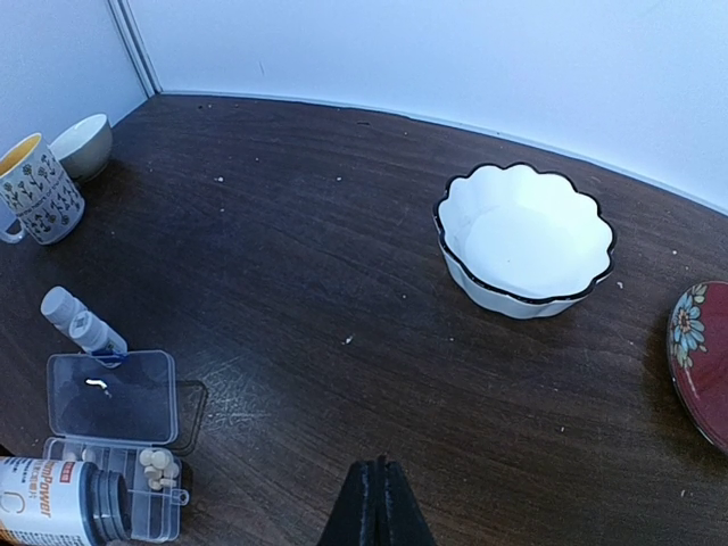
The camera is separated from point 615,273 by 282 mm.
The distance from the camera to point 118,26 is 526 mm.
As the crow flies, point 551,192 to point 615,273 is 89 mm.
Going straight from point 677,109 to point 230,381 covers 493 mm.
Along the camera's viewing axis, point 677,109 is 292 mm out.
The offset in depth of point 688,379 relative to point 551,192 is -94 mm.
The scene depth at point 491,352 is 254 mm.
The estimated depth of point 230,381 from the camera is 258 mm.
